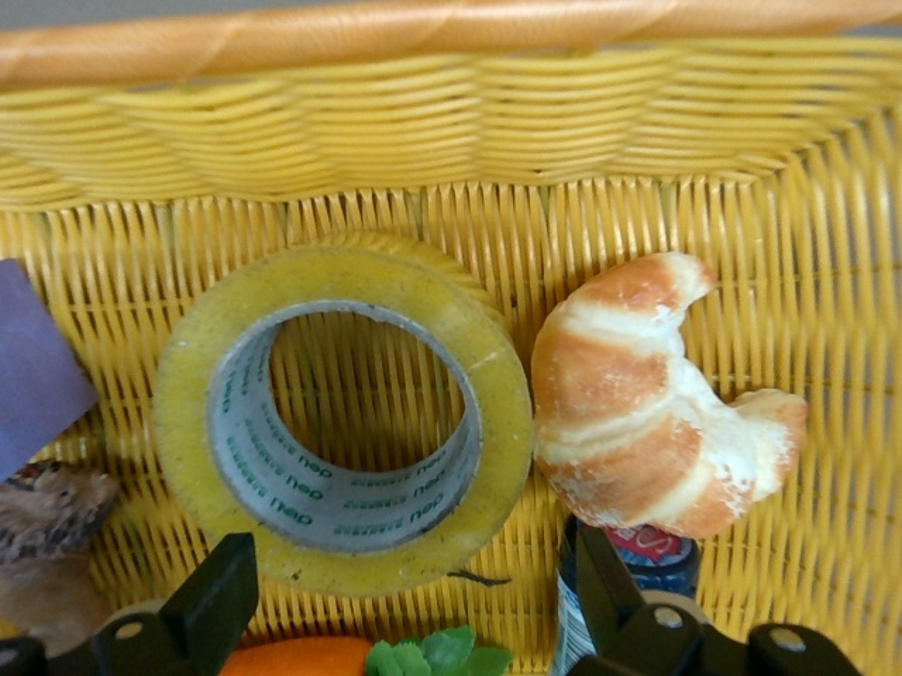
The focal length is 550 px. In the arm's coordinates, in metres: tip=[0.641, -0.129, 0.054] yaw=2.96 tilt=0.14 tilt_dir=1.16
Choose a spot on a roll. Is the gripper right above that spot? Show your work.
Roll: pixel (340, 531)
Spot straight below the gripper: (421, 514)
Offset right in the image ≈ -0.028 m
Offset up in the image ≈ -0.008 m
Image right, in the arm's axes = (cos(yaw), sin(yaw)) = (cos(2.96), sin(2.96)) = (-0.984, 0.181)
Image up, in the arm's axes = (-sin(yaw), cos(yaw)) = (-0.181, -0.984)
Move = offset right * image right + offset up * image up = -0.028 * (-0.984, 0.181) + (-0.008) * (-0.181, -0.984) = (0.029, 0.003) m
Goal = tip + move = (0.641, -0.129) + (0.029, 0.003) = (0.670, -0.126) m
Distance to move = sqrt(0.029^2 + 0.003^2) = 0.029 m
Lined up (within 0.02 m)? 0.029 >= 0.02, so no
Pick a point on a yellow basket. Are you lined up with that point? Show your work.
Yellow basket: pixel (553, 141)
Spot straight below the gripper: (421, 514)
Offset right in the image ≈ 0.040 m
Offset up in the image ≈ 0.114 m
Image right, in the arm's axes = (cos(yaw), sin(yaw)) = (cos(2.96), sin(2.96)) = (-0.984, 0.181)
Image up, in the arm's axes = (-sin(yaw), cos(yaw)) = (-0.181, -0.984)
Move = offset right * image right + offset up * image up = 0.040 * (-0.984, 0.181) + 0.114 * (-0.181, -0.984) = (-0.060, -0.105) m
Goal = tip + move = (0.641, -0.129) + (-0.060, -0.105) = (0.581, -0.234) m
Distance to move = sqrt((-0.060)^2 + (-0.105)^2) = 0.121 m
Lined up (within 0.02 m)? 0.121 >= 0.02, so no
